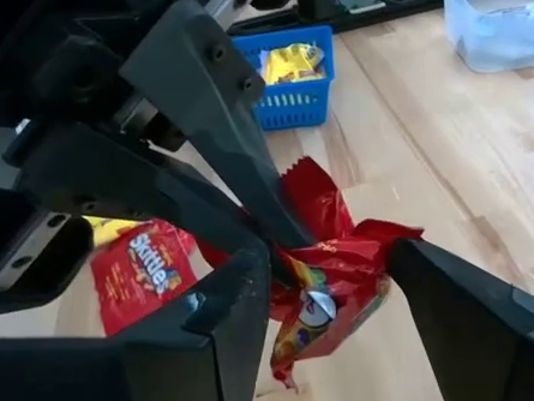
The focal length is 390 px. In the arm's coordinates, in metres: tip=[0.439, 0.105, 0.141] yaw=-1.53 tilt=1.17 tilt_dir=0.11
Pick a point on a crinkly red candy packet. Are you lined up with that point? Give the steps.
Crinkly red candy packet: pixel (331, 274)
Spot straight below the gripper: (349, 258)
Gap right in the picture: about -0.005 m
Gap up in the picture: about -0.005 m
Picture right, in the arm's axes = (cos(yaw), sin(yaw)) = (cos(-1.53), sin(-1.53)) = (0.041, -0.999)
Picture up, in the arm's axes = (-sin(yaw), cos(yaw)) = (0.999, 0.041)
Move = gap right * picture right + gap up * picture up = -0.005 * (0.041, -0.999) + (-0.005) * (0.999, 0.041) = (-0.005, 0.005) m
New position = tip + move = (0.439, 0.105) + (-0.005, 0.005) = (0.434, 0.110) m
Length of the move = sqrt((-0.005)^2 + 0.005^2) = 0.007 m
Lined up (within 0.02 m)? 0.007 < 0.02, so yes
